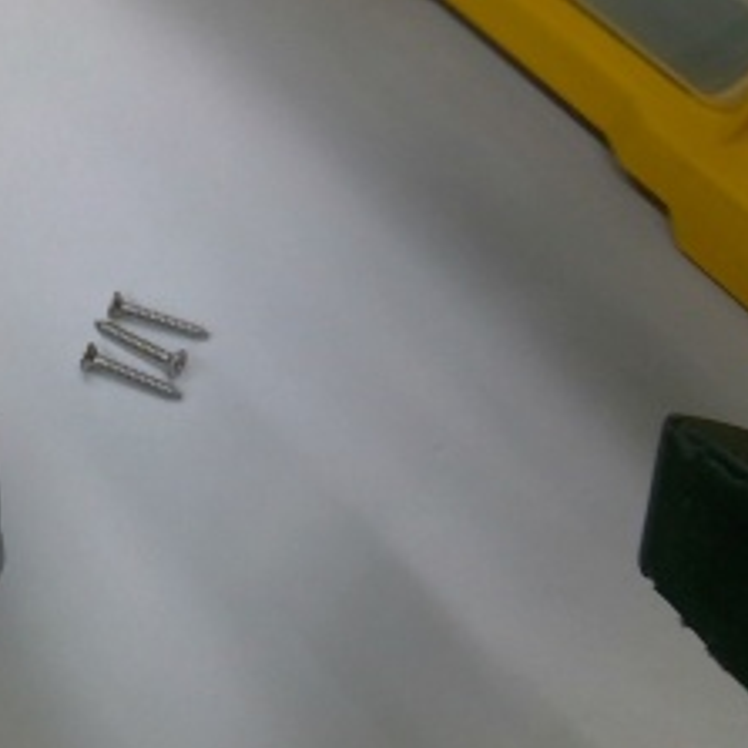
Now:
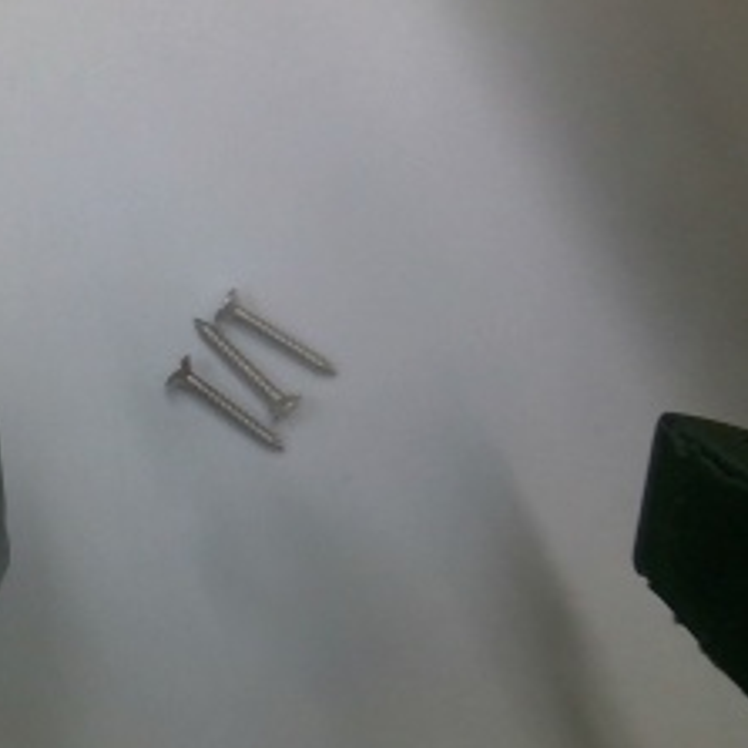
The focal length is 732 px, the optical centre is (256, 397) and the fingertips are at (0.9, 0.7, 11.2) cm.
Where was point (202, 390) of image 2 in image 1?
[109, 366]
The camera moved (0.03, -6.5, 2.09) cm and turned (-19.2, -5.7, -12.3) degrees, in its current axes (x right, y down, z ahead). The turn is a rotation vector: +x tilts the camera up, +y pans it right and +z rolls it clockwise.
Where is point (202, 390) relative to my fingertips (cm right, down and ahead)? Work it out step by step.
Match in image 1: (109, 366)
Lens distortion: small
Corrected for the turn = (109, 366) rotated by (19.2, 5.7, 12.3) degrees = (213, 85)
Disparity in y = 85 - 390 = -305 px
Pixels from centre = 85 - 397 = -312 px
Depth = (focal length * move down - pixels from centre * move ahead) / disparity = (732 * (-6.5) - (-312) * 2.09) / (-305) = (-4758 - (-652.08)) / (-305) = -4105.92 / (-305) = 13.5 cm
Right of the camera = (x - centre x) * depth / focal length = (202 - 256) * 13.5 / 732 = -1.0 cm
Down from the camera = (y - centre y) * depth / focal length = (390 - 397) * 13.5 / 732 = -0.1 cm
From the fingertips = (right, down, depth) - fingertips = (-1.0, -0.1, 13.5) - (0.9, 0.7, 11.2) = (-1.9, -0.8, 2.3) cm
Between the fingers? no
